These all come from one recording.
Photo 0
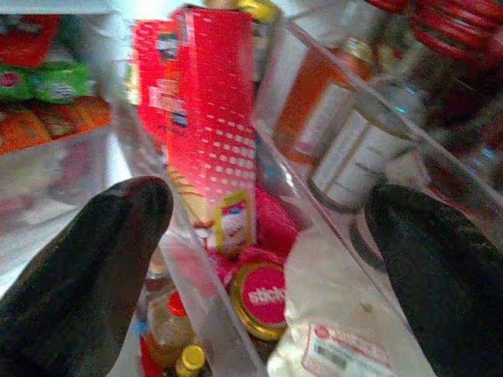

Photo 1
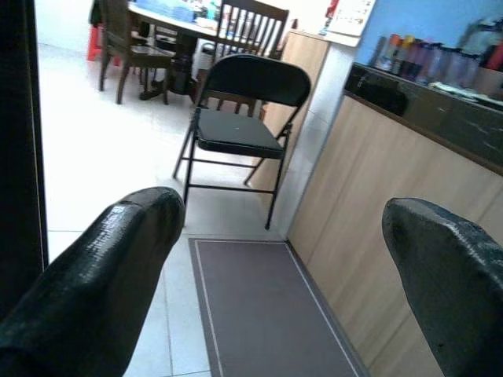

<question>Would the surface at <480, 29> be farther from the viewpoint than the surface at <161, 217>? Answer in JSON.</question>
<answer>{"estimate": true}</answer>
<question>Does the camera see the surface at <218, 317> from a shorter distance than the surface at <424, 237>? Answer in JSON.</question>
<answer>{"estimate": false}</answer>
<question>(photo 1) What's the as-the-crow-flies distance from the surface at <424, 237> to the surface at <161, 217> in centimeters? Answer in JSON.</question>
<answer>{"estimate_cm": 6.9}</answer>
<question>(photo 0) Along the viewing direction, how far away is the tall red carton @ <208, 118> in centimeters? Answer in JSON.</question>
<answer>{"estimate_cm": 25.2}</answer>
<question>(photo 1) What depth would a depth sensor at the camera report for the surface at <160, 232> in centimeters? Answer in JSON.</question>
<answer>{"estimate_cm": 8.7}</answer>
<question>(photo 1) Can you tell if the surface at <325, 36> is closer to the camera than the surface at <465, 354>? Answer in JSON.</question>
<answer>{"estimate": false}</answer>
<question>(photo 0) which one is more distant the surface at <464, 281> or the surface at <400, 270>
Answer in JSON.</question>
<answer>{"estimate": "surface at <400, 270>"}</answer>
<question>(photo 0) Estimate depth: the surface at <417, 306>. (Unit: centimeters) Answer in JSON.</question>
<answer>{"estimate_cm": 7.7}</answer>
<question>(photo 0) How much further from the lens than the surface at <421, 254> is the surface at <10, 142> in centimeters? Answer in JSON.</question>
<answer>{"estimate_cm": 42.5}</answer>
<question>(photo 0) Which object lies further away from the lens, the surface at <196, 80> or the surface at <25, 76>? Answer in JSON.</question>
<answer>{"estimate": "surface at <25, 76>"}</answer>
